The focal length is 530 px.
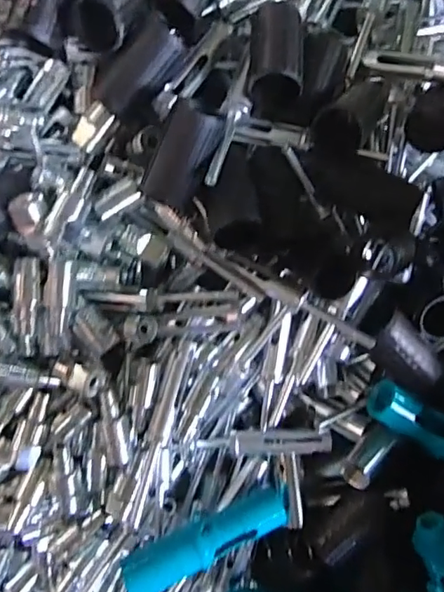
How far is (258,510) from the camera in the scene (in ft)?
1.267

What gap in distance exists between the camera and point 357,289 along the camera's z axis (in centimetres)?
39.3

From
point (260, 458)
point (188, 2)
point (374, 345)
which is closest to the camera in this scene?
point (188, 2)

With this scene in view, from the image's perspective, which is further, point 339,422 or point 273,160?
point 339,422

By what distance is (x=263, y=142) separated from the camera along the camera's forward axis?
35.6 centimetres

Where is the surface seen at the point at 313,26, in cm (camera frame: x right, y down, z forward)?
(6.6, -19.3, 37.6)

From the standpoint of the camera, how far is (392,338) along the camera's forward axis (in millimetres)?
371

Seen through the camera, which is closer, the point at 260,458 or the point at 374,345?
the point at 374,345

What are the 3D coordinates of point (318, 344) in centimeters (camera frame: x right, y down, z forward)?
(7.3, 3.7, 40.4)

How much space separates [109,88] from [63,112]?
0.052 meters

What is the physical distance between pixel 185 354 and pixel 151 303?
4.7 cm

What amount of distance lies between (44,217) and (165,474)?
0.673 ft

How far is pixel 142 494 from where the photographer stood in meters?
0.394

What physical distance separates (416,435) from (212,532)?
160 mm

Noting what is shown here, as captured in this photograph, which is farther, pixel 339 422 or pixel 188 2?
pixel 339 422

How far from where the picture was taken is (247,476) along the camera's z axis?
416mm

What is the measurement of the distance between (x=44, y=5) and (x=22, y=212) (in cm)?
12.6

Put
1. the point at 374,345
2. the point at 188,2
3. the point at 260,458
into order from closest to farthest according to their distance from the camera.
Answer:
the point at 188,2 → the point at 374,345 → the point at 260,458

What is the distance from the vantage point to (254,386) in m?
0.429

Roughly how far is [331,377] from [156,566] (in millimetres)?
182

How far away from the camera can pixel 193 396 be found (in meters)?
0.392

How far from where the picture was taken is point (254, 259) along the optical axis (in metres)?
0.410

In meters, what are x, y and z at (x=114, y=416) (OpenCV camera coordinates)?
(-0.076, 0.085, 0.378)
